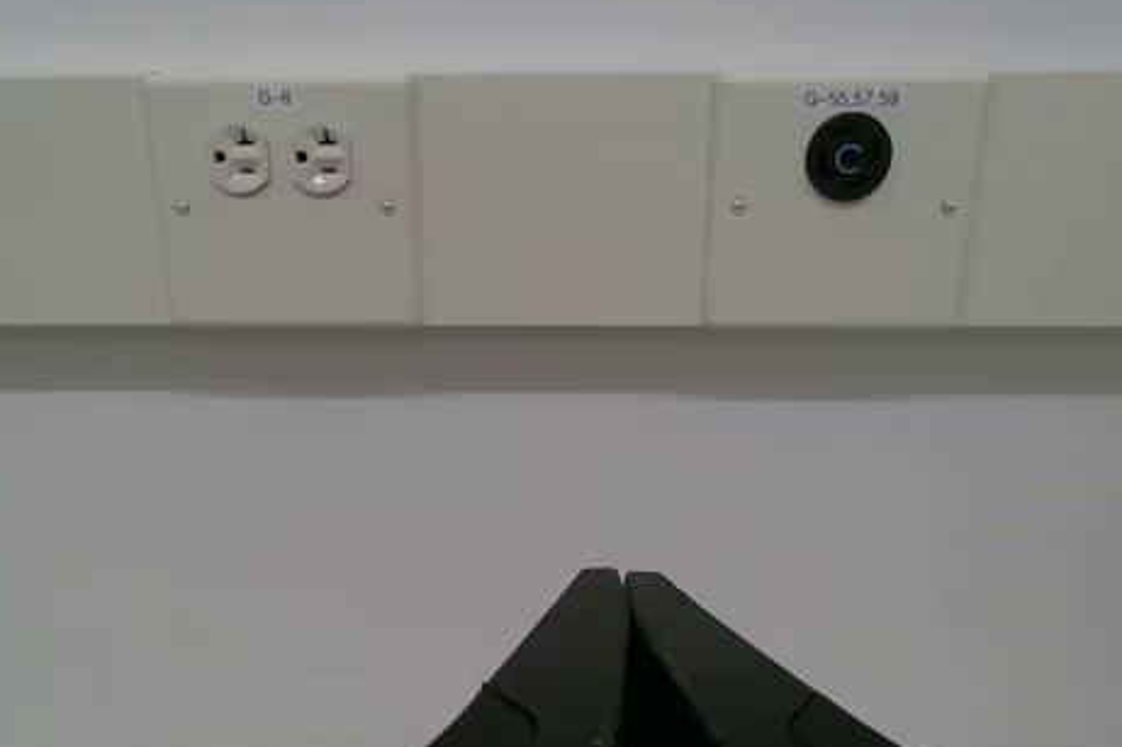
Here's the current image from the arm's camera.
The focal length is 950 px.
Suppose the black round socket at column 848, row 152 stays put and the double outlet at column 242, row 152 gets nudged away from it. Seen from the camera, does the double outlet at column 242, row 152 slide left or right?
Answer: Left.
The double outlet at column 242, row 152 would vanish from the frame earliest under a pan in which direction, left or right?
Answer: Right.
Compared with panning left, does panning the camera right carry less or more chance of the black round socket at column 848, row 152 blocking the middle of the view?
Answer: More.
